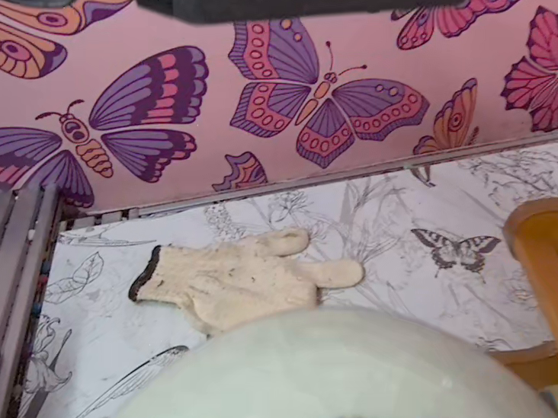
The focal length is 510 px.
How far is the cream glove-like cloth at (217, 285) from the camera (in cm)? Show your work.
Physical size ≈ 21.5 cm
Opposite edges: (129, 297), (362, 267)
Size in the image = √((362 − 129)² + (297 − 267)²) = 235 px
Depth = focal length × physical size ÷ size in the image = 510 × 21.5 ÷ 235 = 46.7 cm
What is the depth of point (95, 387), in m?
0.41
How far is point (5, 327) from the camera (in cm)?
45.5
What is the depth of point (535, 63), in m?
0.72
